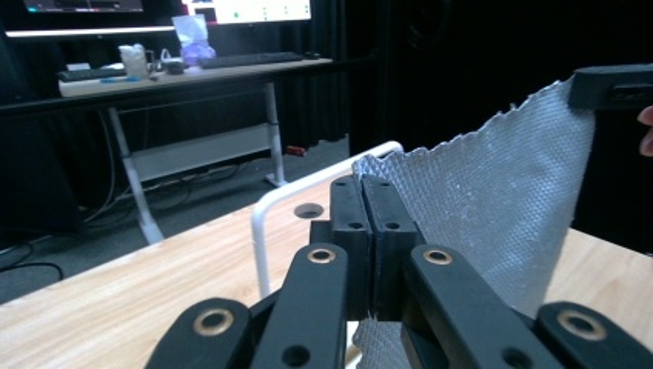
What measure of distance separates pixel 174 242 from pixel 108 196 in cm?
153.9

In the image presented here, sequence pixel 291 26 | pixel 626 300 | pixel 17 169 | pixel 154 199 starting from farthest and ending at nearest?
pixel 291 26 > pixel 154 199 > pixel 17 169 > pixel 626 300

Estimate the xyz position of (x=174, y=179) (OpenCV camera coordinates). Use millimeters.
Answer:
(-913, -35, 2002)

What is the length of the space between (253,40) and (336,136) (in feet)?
3.320

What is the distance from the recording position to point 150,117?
1.747 metres

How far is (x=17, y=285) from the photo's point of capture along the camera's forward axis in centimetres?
129.2

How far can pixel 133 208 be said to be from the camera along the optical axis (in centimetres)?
178.7

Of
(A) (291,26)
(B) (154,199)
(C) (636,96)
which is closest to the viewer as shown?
(C) (636,96)

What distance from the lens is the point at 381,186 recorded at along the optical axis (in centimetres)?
10.6

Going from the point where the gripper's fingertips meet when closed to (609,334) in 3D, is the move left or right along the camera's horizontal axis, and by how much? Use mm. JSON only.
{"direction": "right", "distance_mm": 34}

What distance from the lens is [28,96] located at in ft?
3.728

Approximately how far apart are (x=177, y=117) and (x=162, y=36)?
475 mm

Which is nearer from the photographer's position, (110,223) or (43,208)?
(43,208)

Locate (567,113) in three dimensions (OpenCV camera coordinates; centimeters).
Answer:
(15.2, -4.5, 20.9)

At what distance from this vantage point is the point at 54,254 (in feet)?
4.795

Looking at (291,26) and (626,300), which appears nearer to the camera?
(626,300)

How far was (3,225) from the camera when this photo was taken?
1.427m

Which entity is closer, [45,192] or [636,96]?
[636,96]

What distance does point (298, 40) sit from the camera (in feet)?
7.334

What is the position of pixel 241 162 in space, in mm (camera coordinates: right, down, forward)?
(-571, -152, 2226)

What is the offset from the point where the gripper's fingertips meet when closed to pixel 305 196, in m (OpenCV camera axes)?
(-0.048, 0.012, 0.489)

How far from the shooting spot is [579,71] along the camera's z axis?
0.665 ft

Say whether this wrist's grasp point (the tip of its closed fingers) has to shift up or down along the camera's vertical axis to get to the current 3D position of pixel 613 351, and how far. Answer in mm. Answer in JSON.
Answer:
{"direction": "down", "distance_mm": 17}

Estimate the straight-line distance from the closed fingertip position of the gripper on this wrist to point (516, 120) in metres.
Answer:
0.138

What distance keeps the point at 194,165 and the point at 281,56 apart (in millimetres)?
685

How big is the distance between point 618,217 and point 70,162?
2274 millimetres

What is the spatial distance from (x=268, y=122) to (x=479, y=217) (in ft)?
5.698
